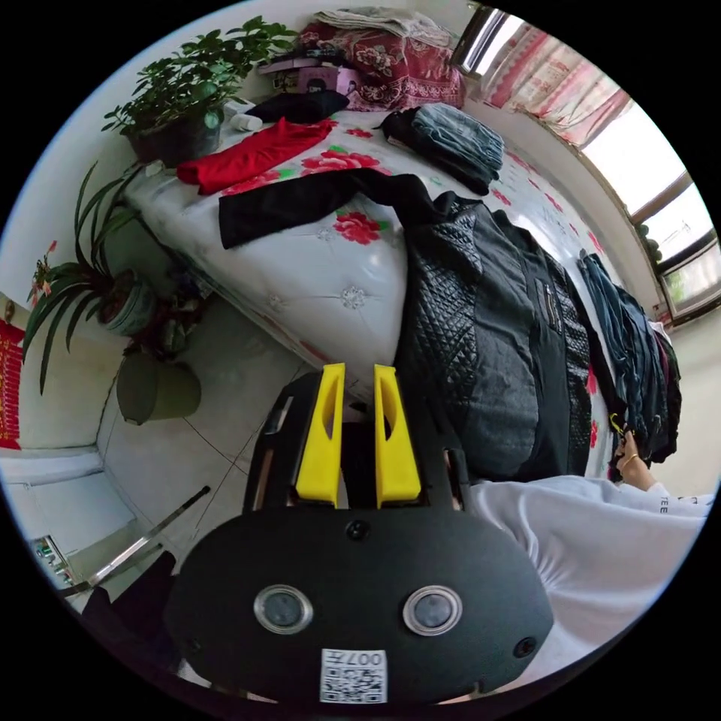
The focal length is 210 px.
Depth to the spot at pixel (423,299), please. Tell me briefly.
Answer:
Approximately 11.3 inches.
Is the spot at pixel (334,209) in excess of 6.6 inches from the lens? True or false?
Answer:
True.
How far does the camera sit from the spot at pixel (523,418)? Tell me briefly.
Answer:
Its depth is about 10.9 inches.
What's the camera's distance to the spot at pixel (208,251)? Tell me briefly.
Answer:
11.2 inches.
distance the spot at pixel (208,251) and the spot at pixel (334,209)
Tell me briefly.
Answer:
About 9.5 inches, straight-line.
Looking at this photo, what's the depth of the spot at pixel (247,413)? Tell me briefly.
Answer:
The spot at pixel (247,413) sits about 38.8 inches away.
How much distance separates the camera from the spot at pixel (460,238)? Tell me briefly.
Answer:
Roughly 12.2 inches from the viewpoint.
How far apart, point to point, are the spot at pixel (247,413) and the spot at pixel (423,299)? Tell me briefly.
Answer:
About 41.0 inches, straight-line.
